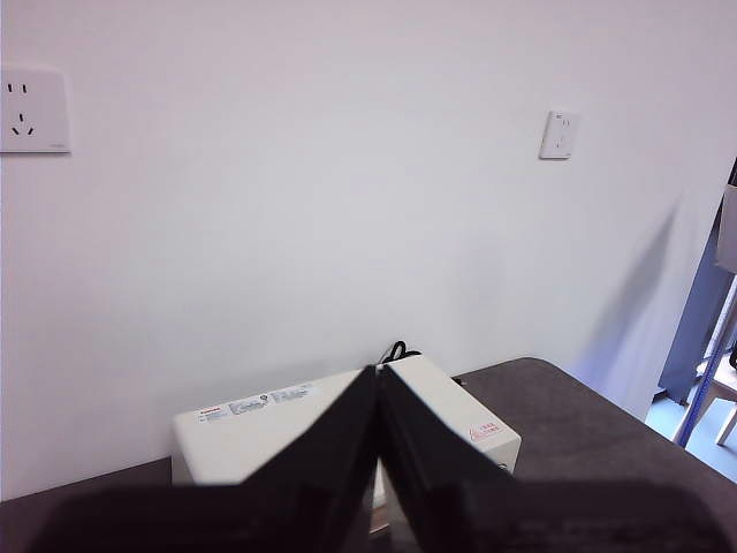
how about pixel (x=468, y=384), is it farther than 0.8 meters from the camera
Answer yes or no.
yes
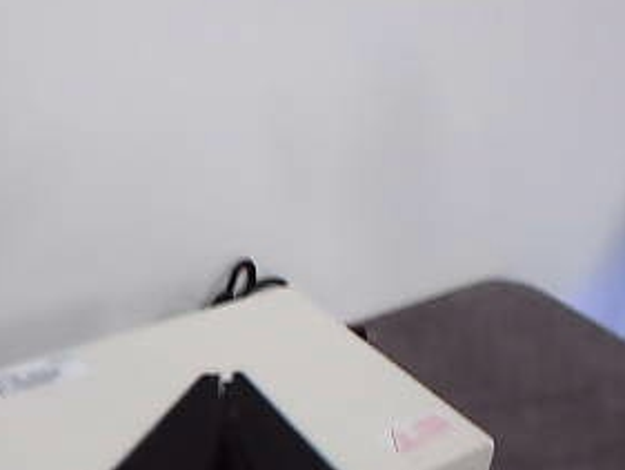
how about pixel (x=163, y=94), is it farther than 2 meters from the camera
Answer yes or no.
no
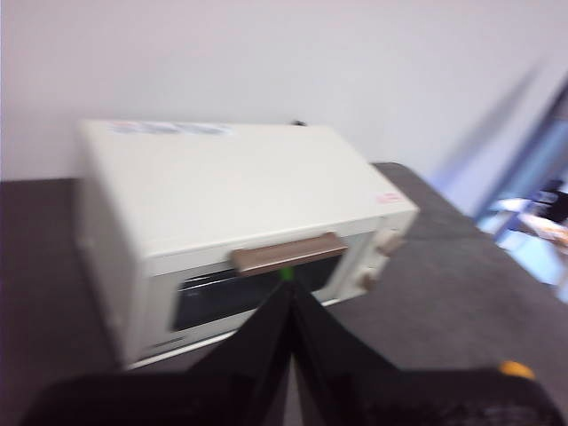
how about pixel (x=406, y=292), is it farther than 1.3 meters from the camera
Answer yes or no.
no
